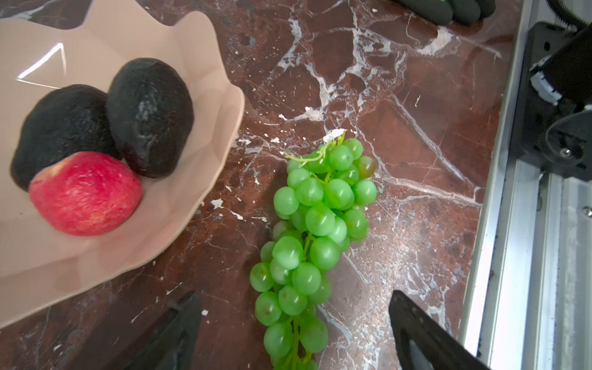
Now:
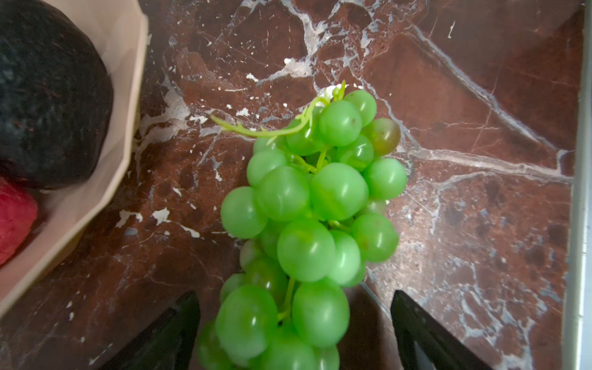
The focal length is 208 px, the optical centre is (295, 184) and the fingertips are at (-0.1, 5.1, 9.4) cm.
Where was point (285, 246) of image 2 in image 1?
[310, 217]
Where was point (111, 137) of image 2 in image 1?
[188, 148]
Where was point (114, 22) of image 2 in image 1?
[203, 77]
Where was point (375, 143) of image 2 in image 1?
[360, 171]
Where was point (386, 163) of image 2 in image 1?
[365, 183]
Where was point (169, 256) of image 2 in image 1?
[222, 230]
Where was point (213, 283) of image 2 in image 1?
[251, 249]
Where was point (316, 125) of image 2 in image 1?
[327, 157]
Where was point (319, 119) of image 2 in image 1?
[329, 154]
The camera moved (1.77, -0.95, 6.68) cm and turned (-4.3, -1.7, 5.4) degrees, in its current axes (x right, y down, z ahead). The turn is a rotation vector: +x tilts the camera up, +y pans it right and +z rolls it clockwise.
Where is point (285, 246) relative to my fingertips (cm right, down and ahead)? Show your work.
Match in image 1: (310, 217)
Lens distortion: small
With the camera's turn undone = (310, 217) rotated by (4.3, 1.7, -5.4) degrees = (318, 199)
Shift in y = 199 - 246 = -47 px
Pixels from centre = 199 - 184 = 15 px
Depth = (focal length * move down - pixels from centre * move ahead) / shift = (208 * (-0.95) - 15 * 6.68) / (-47) = (-197.6 - 100.2) / (-47) = -297.8 / (-47) = 6.3 cm
Right of the camera = (x - centre x) * depth / focal length = (285 - 295) * 6.3 / 208 = -0.3 cm
Down from the camera = (y - centre y) * depth / focal length = (246 - 184) * 6.3 / 208 = 1.9 cm
Offset = (right, down, depth) - fingertips = (-0.3, 1.9, 6.3) - (-0.1, 5.1, 9.4) = (-0.2, -3.2, -3.1) cm
Between the fingers? no
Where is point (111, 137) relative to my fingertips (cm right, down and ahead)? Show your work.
Match in image 1: (188, 148)
Lens distortion: small
With the camera's turn undone = (188, 148) rotated by (4.3, 1.7, -5.4) degrees = (191, 142)
Shift in x = 191 - 111 = 80 px
Pixels from centre = 191 - 295 = -104 px
Depth = (focal length * move right - pixels from centre * move ahead) / shift = (208 * 1.77 - (-104) * 6.68) / 80 = (368.16 - (-694.72)) / 80 = 1062.88 / 80 = 13.3 cm
Right of the camera ≈ -11.8 cm
Down from the camera ≈ -2.8 cm
Offset = (right, down, depth) - fingertips = (-11.8, -2.8, 13.3) - (-0.1, 5.1, 9.4) = (-11.7, -7.9, 3.9) cm
Between the fingers? no
